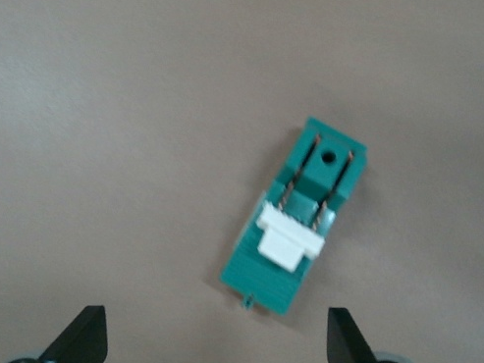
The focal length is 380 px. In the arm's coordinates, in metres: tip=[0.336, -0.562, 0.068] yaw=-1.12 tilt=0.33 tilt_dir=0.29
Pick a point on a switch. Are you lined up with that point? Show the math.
Switch: at (301, 230)
Spot straight below the gripper: (218, 313)
Gap right in the image ≈ 0.047 m
Gap up in the image ≈ 0.046 m
Image right, in the arm's axes = (cos(yaw), sin(yaw)) = (cos(-1.12), sin(-1.12)) = (0.436, -0.900)
Image up, in the arm's axes = (-sin(yaw), cos(yaw)) = (0.900, 0.436)
Move = gap right × image right + gap up × image up = 0.047 × (0.436, -0.900) + 0.046 × (0.900, 0.436) = (0.062, -0.022) m
Target = tip + move = (0.336, -0.562) + (0.062, -0.022) = (0.398, -0.584) m
Distance to move = √(0.062² + (-0.022)²) = 0.066 m
Lined up (within 0.02 m)? 0.066 ≥ 0.02, so no
